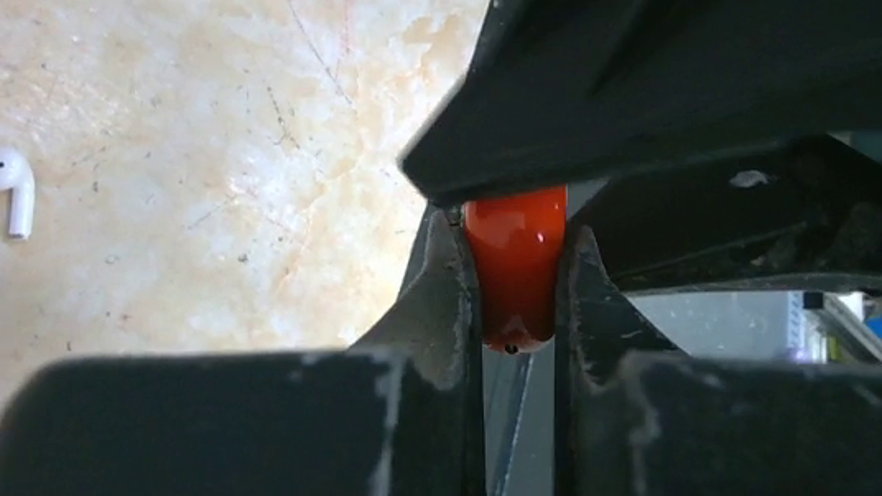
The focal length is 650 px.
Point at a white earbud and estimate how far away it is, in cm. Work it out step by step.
Location: (10, 173)
Endpoints: (10, 149), (10, 234)
Size in pixels = 234 − 149 = 85 px
Actual size ≈ 3.0 cm
Distance from the camera = focal length × actual size ÷ size in pixels = 650 × 3.0 ÷ 85 = 22.9 cm
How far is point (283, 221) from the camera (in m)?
0.300
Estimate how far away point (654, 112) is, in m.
0.101
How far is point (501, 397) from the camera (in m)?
0.377
